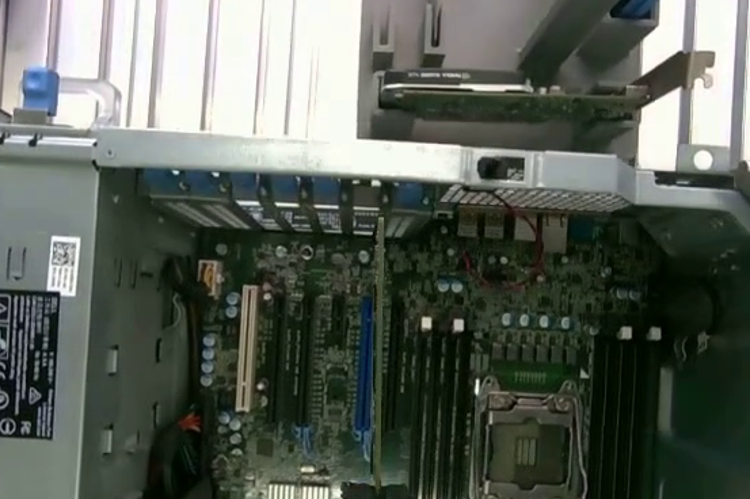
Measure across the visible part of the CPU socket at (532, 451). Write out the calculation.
Physical span ≈ 7.6 cm
Edge pixels: (472, 449), (580, 453)
Apparent span = √((580 - 472)² + (453 - 449)²) = 108 px
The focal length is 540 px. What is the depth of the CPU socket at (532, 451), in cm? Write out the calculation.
Depth = focal length × physical span / apparent span = 540 × 7.6 / 108 = 38.0 cm
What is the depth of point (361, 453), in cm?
37.1
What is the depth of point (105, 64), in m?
0.396
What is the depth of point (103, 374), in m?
0.247
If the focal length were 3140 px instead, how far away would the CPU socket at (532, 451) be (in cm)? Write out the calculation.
Depth = focal length × physical span / apparent span = 3140 × 7.6 / 108 = 221.0 cm
